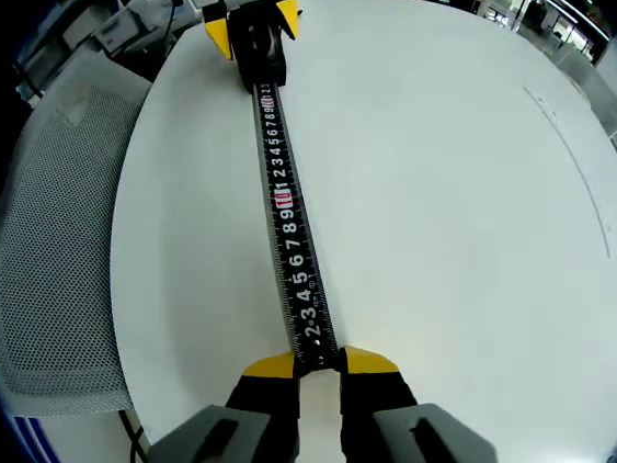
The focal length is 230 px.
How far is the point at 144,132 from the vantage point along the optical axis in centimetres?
20.7

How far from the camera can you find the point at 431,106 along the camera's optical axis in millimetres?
175

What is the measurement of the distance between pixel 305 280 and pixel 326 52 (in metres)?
0.26

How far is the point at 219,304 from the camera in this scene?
138 mm

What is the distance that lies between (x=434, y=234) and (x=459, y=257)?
2.4cm

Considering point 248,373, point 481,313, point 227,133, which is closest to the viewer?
point 248,373

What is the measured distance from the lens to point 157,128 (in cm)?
20.4

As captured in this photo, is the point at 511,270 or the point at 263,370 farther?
the point at 511,270

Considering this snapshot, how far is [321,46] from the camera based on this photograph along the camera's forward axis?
8.69 inches

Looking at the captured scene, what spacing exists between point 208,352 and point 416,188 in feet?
0.60

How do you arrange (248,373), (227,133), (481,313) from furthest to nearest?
(227,133)
(481,313)
(248,373)

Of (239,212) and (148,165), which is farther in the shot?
(148,165)

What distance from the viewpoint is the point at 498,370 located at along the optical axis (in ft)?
0.33

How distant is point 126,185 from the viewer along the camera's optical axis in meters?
0.18

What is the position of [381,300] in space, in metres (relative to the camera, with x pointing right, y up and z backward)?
(0.044, -0.041, -0.130)

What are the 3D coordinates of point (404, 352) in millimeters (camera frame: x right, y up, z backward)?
(58, -73, -118)

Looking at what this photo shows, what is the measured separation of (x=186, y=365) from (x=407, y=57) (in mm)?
376

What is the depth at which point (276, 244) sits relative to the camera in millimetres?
130

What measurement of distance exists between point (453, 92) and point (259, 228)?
241 mm

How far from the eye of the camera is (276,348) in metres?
0.13

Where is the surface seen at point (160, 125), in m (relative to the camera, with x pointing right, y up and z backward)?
(-0.169, 0.121, -0.204)

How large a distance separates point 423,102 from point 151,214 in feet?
0.87

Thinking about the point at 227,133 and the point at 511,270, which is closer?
the point at 511,270
